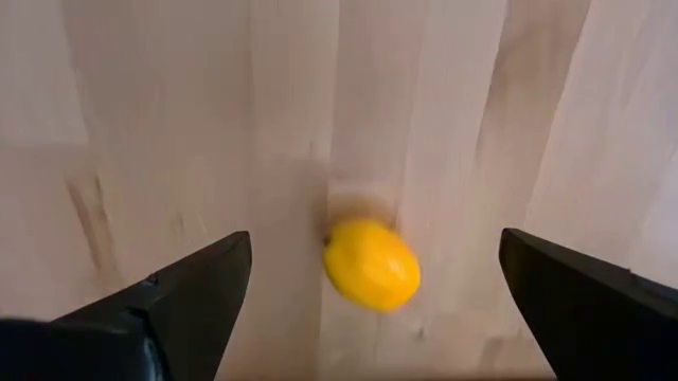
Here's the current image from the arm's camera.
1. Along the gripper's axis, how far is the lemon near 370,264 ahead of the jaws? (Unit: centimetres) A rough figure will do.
8 centimetres.
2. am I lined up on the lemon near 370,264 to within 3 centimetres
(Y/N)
N.
